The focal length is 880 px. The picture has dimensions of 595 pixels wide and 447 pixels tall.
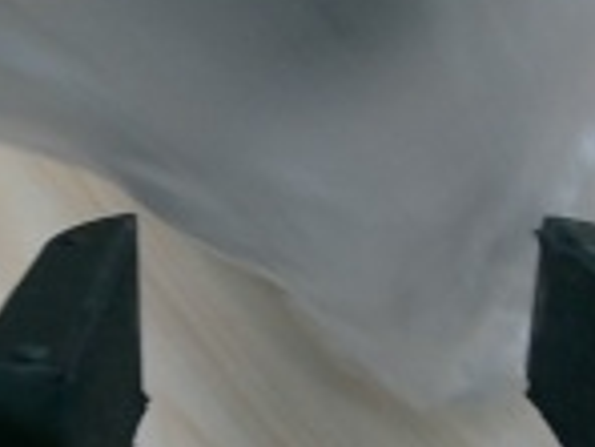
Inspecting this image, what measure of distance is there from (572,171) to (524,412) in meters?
0.05

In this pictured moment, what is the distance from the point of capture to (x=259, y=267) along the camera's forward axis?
18.0 centimetres

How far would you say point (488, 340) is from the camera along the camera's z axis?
17.2 centimetres

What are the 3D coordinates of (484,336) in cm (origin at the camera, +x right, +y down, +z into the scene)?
(3.6, 2.2, 17.3)

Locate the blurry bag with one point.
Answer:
[219, 10]

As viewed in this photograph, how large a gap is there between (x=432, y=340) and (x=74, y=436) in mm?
111

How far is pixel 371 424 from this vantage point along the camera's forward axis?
0.17 metres

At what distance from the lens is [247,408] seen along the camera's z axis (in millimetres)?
172

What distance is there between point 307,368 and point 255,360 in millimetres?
11

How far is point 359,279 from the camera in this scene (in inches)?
6.86

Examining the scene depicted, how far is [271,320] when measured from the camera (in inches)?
7.02

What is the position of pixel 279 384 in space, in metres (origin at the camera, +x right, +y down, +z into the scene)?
(-0.004, 0.032, 0.173)

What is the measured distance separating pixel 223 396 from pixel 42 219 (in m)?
0.06

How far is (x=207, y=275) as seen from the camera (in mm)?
182

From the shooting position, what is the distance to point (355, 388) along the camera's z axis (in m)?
0.17
